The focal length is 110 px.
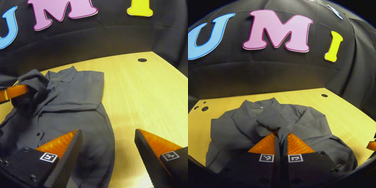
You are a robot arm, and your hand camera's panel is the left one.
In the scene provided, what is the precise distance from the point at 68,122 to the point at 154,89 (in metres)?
0.31

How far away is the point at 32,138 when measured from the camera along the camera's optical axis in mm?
270

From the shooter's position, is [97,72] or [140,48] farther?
[140,48]

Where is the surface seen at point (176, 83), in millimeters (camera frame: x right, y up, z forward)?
(319, 39, 311)

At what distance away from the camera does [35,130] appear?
0.30 metres

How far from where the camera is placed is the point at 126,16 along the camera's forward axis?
1.292ft

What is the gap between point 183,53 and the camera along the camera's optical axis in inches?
18.58

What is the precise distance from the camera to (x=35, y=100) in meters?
0.35

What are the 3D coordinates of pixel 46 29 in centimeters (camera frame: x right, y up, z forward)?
(-29.0, 40.2, 44.1)

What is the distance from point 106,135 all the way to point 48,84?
454 millimetres

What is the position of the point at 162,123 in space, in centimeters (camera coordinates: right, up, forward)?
(17.5, -9.2, 22.1)

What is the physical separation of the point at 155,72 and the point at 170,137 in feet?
1.11

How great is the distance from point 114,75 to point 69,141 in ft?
1.34

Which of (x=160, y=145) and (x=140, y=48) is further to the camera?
(x=140, y=48)

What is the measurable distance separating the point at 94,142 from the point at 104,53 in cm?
59.3

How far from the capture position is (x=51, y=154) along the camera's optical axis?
0.245ft

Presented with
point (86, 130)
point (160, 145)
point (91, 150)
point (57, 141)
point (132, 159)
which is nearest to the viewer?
point (160, 145)

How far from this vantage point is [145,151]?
85 mm

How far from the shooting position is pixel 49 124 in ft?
1.03

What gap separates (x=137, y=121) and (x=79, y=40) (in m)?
0.56

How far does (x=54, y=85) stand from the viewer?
0.52m

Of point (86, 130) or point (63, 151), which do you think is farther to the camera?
point (86, 130)

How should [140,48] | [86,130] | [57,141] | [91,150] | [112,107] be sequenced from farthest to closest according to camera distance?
[140,48], [112,107], [86,130], [91,150], [57,141]
